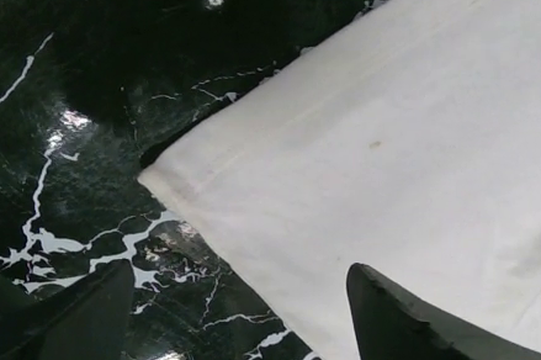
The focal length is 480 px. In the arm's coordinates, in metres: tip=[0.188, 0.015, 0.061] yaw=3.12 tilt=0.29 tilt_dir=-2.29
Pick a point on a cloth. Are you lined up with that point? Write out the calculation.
Cloth: at (447, 147)
Going straight down, the gripper lands at: (215, 178)
Offset right in the picture ≈ 0.099 m
Offset up in the picture ≈ 0.007 m
Picture right, in the arm's axes = (cos(yaw), sin(yaw)) = (cos(3.12), sin(3.12)) = (-1.000, 0.022)
Picture up, in the arm's axes = (-sin(yaw), cos(yaw)) = (-0.022, -1.000)
Move = offset right * picture right + offset up * picture up = 0.099 * (-1.000, 0.022) + 0.007 * (-0.022, -1.000) = (-0.099, -0.005) m
Goal = tip + move = (0.188, 0.015) + (-0.099, -0.005) = (0.089, 0.010) m
Length of the move = sqrt((-0.099)^2 + (-0.005)^2) = 0.099 m
Lined up (within 0.02 m)? 0.099 >= 0.02, so no
